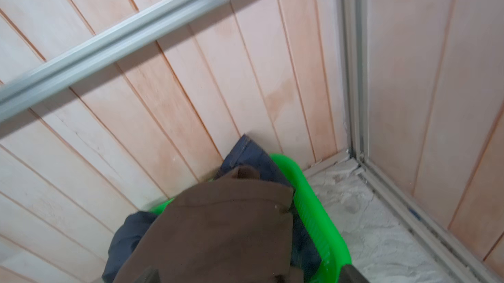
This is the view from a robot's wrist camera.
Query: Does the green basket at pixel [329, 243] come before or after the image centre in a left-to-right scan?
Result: after
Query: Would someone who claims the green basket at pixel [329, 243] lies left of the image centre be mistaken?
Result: yes
